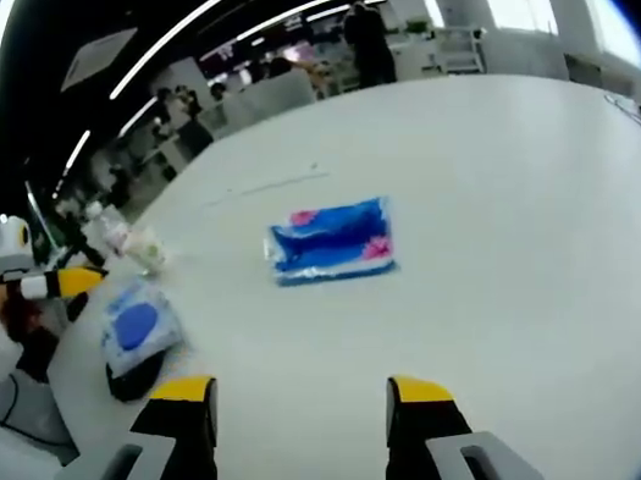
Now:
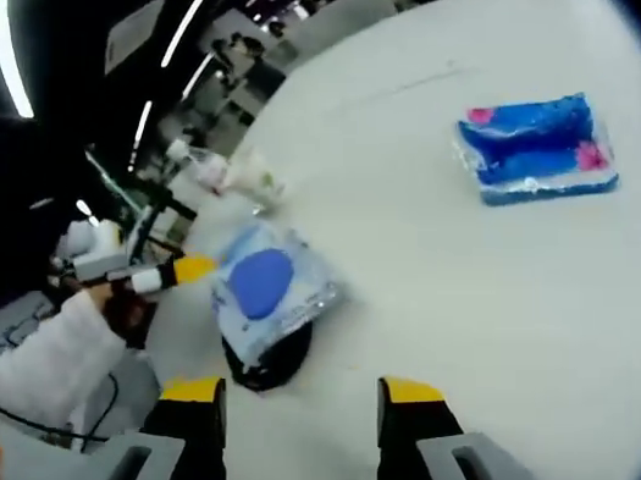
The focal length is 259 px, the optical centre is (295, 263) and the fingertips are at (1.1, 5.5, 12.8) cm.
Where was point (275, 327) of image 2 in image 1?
[137, 356]
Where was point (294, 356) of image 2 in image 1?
[148, 377]
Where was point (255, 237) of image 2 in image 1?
[138, 293]
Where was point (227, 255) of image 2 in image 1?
[117, 303]
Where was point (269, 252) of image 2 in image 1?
[144, 305]
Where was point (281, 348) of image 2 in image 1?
[137, 370]
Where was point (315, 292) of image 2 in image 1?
[163, 335]
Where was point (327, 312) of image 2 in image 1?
[169, 348]
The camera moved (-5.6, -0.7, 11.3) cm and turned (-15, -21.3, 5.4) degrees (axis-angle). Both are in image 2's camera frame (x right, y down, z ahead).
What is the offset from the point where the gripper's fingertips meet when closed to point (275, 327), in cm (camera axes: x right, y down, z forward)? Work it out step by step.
Same point in image 1: (137, 356)
Lens distortion: too large to triangulate
Depth ~ 19.5 cm
Right of the camera ~ -1.5 cm
Down from the camera ~ 5.0 cm
Offset = (right, down, depth) - fingertips = (-1.5, 5.0, 19.5) - (1.1, 5.5, 12.8) = (-2.6, -0.5, 6.7) cm
If I closed now, would that point be between the fingertips? no
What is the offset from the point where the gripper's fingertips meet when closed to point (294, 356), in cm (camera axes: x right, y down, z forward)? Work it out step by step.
Same point in image 1: (148, 377)
Lens distortion: too large to triangulate
Depth ~ 21.3 cm
Right of the camera ~ 0.0 cm
Down from the camera ~ 8.0 cm
Offset = (right, down, depth) - fingertips = (0.0, 8.0, 21.3) - (1.1, 5.5, 12.8) = (-1.1, 2.5, 8.5) cm
If I closed now, would that point be between the fingertips? no
